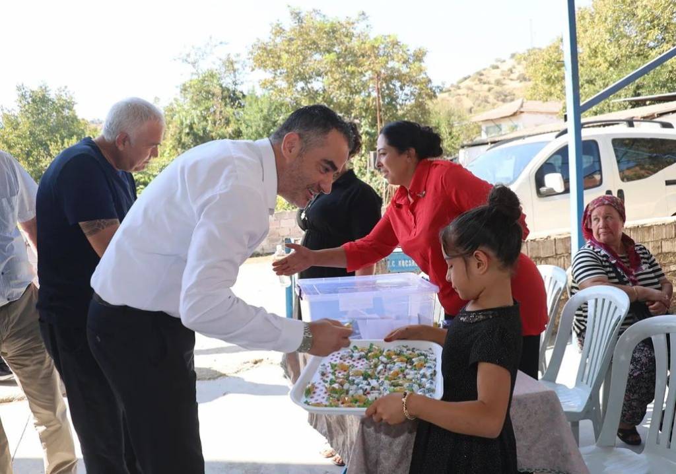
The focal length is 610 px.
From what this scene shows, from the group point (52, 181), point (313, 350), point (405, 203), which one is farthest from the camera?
point (405, 203)

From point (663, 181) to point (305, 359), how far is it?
5530 millimetres

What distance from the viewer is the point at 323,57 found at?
61.5ft

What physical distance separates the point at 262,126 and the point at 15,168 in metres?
15.3

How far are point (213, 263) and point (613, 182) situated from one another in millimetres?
5941

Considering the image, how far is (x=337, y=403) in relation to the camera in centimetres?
146

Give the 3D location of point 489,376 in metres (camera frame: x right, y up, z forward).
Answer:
(0.35, -0.32, 1.40)

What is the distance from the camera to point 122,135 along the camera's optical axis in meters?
2.26

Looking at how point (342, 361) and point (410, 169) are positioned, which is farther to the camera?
point (410, 169)

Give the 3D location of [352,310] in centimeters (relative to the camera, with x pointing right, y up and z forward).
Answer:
(5, -26, 219)

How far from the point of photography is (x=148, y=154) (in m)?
2.38

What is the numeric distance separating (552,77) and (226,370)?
2583 cm

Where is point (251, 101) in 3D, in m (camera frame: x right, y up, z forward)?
(-2.55, 3.99, 18.17)

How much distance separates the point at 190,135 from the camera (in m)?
18.9

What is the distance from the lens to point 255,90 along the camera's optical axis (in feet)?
62.4

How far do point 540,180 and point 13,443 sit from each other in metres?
5.06

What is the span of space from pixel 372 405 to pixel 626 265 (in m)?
2.46

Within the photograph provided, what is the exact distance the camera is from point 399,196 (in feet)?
8.55

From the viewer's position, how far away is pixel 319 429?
6.91ft

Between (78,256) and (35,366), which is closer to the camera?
(78,256)

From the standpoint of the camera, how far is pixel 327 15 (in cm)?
1997

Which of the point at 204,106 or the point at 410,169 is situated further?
the point at 204,106

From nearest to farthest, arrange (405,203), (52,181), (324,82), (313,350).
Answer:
(313,350) → (52,181) → (405,203) → (324,82)
